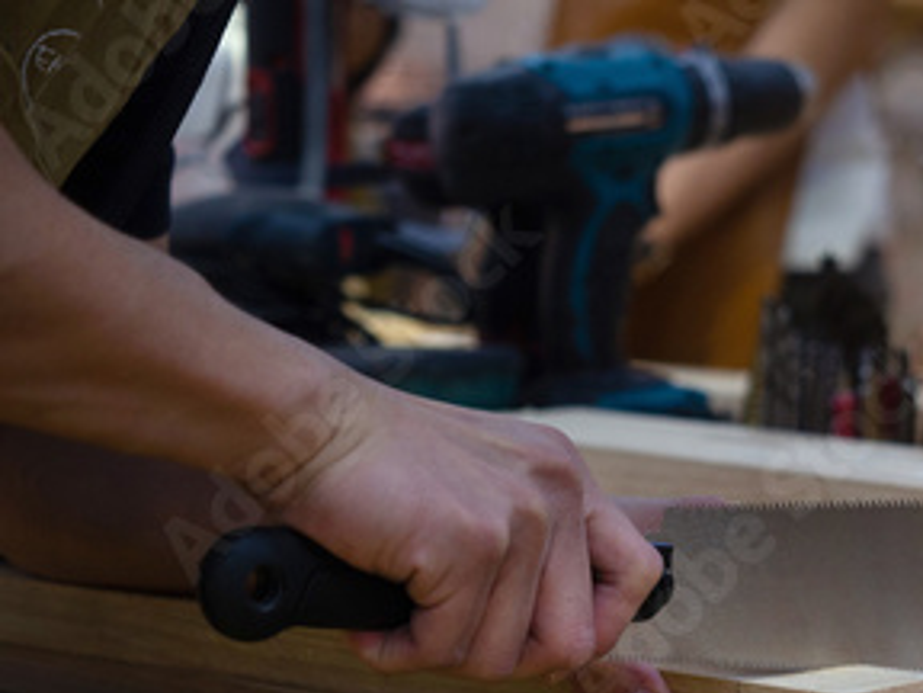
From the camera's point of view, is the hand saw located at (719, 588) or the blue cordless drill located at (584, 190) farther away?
the blue cordless drill
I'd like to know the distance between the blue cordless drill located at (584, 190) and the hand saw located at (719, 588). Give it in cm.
75.8cm
